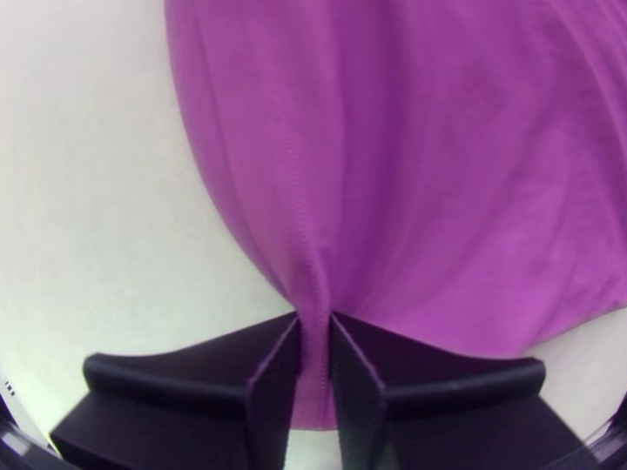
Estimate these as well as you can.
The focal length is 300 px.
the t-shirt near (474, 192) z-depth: 11 centimetres
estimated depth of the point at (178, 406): 4 centimetres
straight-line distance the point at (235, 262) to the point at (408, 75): 10 centimetres
